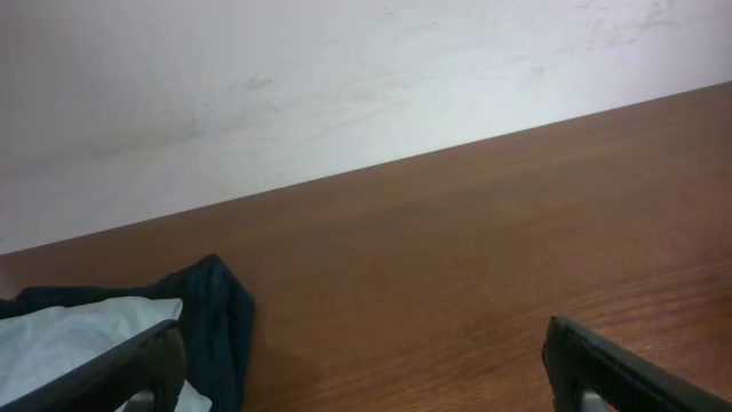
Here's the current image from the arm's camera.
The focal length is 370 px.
the fabric at (54,338) up/down offset (gripper frame) (millimeters): 101 down
remaining gripper advance to the navy garment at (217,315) (millimeters): 183
L/R of the navy garment w.r.t. gripper: left
